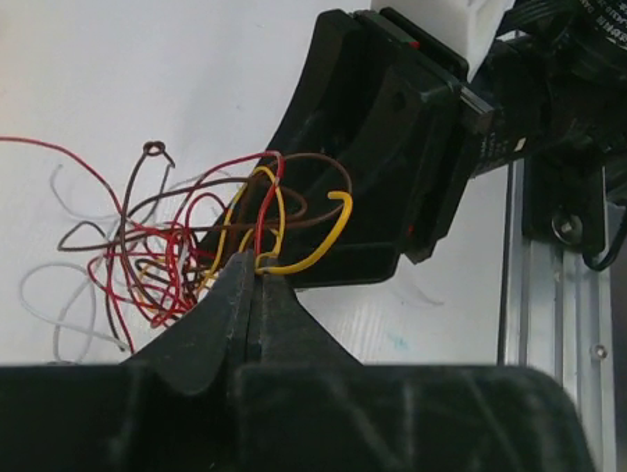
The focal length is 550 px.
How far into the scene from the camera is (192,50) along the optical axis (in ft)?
1.49

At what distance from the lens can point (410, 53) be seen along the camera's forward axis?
0.20 m

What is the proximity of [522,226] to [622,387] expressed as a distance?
14.3cm

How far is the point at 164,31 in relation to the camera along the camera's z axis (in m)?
0.45

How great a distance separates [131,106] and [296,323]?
1.227 feet

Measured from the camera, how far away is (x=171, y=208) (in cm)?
39.9

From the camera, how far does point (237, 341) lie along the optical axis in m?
0.09

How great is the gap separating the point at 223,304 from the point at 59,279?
0.30 meters

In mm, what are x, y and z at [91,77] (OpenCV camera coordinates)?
(-180, -128, 422)

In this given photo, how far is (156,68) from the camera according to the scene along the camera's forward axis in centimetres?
43.8

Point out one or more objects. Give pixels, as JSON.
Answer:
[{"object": "cables", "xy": [164, 248]}]

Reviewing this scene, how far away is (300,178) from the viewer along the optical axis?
234mm

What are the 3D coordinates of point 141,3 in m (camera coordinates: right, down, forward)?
(-0.152, -0.204, 0.459)

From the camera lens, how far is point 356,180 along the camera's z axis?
0.21m

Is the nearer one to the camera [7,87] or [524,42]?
[524,42]

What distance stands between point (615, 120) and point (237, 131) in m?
0.27

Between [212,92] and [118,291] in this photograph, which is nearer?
[118,291]
